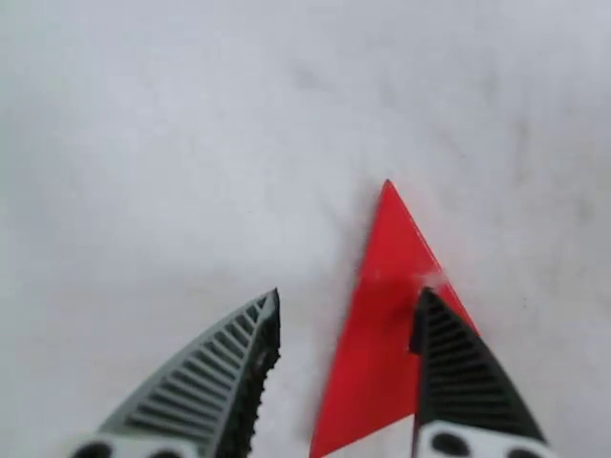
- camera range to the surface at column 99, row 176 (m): 0.141
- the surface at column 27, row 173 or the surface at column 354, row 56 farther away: surface at column 27, row 173
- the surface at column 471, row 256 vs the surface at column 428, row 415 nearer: surface at column 428, row 415
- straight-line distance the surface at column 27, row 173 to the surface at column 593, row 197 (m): 0.177
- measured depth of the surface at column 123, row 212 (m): 0.142
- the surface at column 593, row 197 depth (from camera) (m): 0.125
